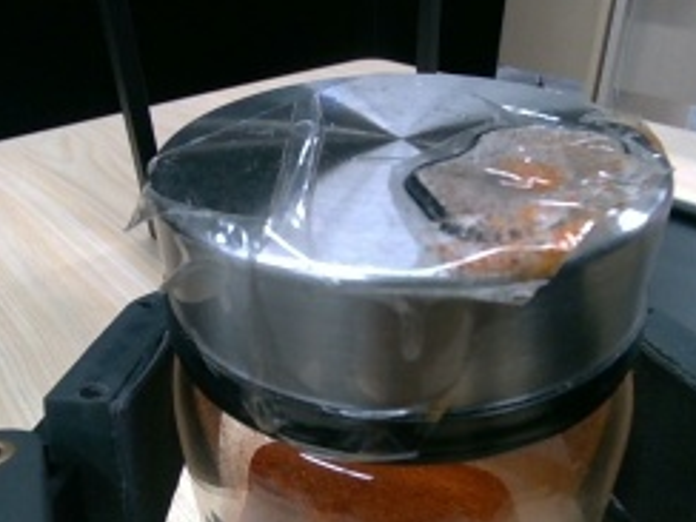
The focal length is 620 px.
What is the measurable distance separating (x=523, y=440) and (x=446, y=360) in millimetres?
14

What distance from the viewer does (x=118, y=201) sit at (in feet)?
1.297

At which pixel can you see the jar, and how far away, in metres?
[409, 298], 0.050 metres

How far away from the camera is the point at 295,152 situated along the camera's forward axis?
0.072 m

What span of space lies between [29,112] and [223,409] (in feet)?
4.481

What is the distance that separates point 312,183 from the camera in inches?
2.53

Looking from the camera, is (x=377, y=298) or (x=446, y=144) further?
(x=446, y=144)

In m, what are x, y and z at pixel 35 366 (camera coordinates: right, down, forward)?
(-0.130, 0.044, 0.251)

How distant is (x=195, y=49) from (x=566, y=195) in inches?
41.07

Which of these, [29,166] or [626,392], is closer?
[626,392]

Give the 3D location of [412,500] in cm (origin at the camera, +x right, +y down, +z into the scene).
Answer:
(0.6, 2.3, 6.0)

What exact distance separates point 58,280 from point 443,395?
0.992ft

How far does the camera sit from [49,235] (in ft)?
1.171

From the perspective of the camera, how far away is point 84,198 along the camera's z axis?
401mm

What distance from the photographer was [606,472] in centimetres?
7.5

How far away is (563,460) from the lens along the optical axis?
0.214ft

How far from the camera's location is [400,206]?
61mm
